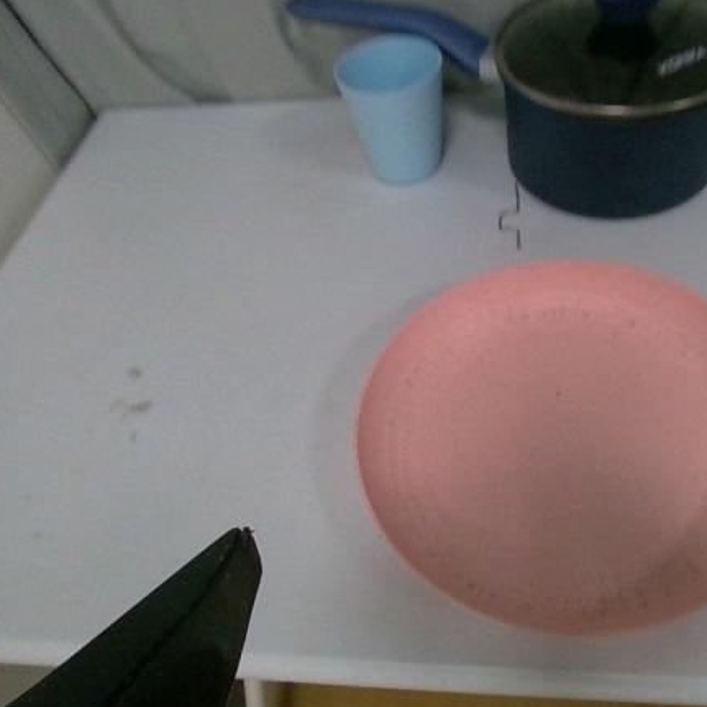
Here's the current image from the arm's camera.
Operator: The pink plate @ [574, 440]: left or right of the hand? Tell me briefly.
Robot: Right, judging by the image.
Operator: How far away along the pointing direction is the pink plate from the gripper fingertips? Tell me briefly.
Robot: I'd say 22.8 cm.
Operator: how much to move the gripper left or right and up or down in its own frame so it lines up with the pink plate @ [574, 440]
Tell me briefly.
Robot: Go 6.1 cm right and 13.6 cm down.
